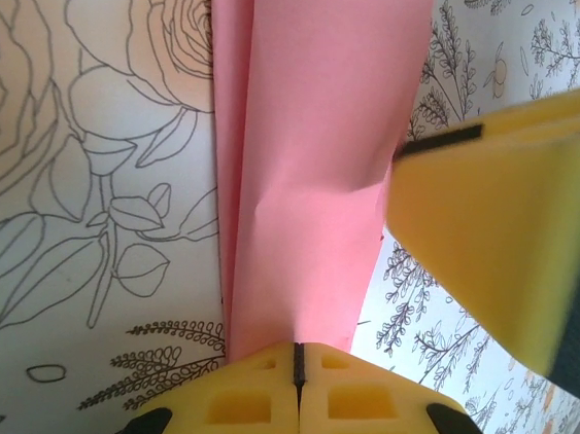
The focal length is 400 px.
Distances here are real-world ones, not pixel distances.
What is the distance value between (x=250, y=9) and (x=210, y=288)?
2.07 inches

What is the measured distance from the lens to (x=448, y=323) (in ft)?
0.497

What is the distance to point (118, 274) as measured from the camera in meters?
0.066

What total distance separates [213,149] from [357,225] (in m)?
0.040

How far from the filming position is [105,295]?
0.065 m

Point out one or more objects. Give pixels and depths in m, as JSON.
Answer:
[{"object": "plane", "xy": [308, 152], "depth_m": 0.080}]

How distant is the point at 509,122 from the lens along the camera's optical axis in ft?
0.319

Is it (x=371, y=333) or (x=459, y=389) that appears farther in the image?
(x=459, y=389)

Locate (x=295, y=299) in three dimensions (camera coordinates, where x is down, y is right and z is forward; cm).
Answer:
(1.8, 0.1, 8.7)

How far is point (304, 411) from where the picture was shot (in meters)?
0.061

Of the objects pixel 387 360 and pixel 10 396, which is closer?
pixel 10 396

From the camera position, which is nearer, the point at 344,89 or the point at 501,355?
the point at 344,89

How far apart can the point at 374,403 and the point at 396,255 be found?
0.185 ft

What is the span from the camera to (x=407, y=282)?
127mm

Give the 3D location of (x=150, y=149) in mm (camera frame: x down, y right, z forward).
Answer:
(-11, -23, 66)

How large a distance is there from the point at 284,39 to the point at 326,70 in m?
0.011

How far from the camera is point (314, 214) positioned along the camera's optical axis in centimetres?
8.4

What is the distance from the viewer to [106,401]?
6.9 centimetres
